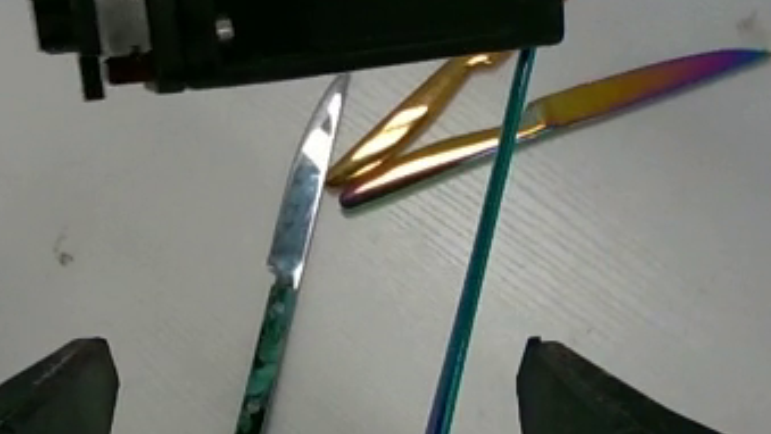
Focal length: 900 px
### Camera's view: is leftward or rightward the way to push the gold knife at pixel (437, 92) so it ends up touching the silver knife at pixel (314, 148)?
Leftward

### Would moving the silver knife at pixel (314, 148) rightward in the camera view bring it horizontally closer to the gold knife at pixel (437, 92)?
Yes

